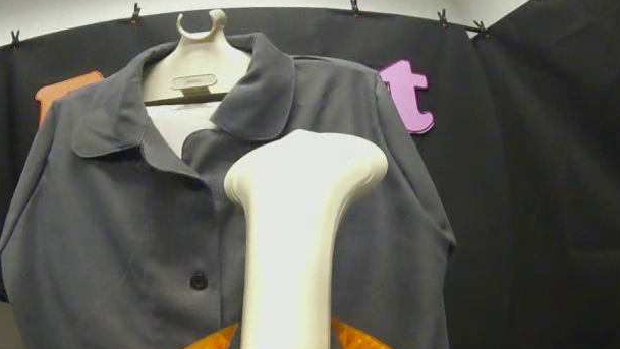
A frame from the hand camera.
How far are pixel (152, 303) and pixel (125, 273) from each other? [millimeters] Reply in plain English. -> Close to 40 mm.
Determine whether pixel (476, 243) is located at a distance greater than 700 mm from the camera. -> yes
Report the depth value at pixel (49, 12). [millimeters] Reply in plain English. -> It's 1366 mm away.
